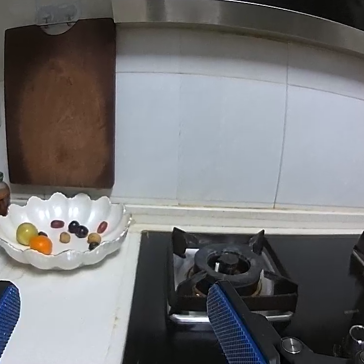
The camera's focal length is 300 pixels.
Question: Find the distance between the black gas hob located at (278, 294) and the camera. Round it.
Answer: I'd estimate 42 centimeters.

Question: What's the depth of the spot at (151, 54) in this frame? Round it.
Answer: That's 63 centimeters.

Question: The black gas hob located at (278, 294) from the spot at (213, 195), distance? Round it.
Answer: roughly 35 centimeters

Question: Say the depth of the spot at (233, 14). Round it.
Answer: Approximately 52 centimeters.

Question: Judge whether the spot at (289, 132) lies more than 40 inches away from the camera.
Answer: No

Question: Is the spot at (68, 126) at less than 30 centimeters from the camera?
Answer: No

